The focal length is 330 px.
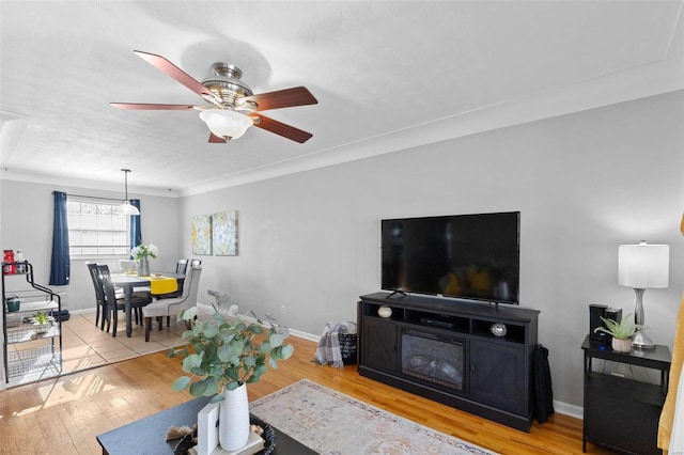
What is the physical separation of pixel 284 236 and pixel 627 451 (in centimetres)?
412

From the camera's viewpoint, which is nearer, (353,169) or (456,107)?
(456,107)

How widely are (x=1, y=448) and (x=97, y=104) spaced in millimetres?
2594

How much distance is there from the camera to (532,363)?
2.50m

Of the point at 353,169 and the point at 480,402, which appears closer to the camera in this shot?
the point at 480,402

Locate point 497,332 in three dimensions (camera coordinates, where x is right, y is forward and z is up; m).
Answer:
(1.22, 2.58, -0.83)

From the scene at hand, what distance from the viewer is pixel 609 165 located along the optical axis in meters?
2.47

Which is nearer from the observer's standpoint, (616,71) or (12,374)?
(616,71)

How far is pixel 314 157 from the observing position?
14.7ft

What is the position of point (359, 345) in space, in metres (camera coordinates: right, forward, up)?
(0.18, 3.42, -1.23)

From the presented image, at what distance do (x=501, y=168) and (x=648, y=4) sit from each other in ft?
4.74

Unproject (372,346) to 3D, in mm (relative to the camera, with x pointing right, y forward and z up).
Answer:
(306, 3293, -1198)

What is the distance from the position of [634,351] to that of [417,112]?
7.78 feet

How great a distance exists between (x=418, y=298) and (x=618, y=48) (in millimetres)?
2390

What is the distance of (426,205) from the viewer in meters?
3.42

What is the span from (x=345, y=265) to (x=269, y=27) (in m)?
2.86

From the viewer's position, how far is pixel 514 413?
8.00ft

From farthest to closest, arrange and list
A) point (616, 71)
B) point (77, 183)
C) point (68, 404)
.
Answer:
point (77, 183), point (68, 404), point (616, 71)

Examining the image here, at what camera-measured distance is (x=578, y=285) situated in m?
2.58

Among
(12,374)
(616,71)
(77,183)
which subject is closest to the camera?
(616,71)

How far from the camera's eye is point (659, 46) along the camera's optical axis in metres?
2.00

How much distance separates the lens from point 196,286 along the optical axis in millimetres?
4777

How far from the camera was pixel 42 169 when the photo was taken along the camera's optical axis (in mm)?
5227
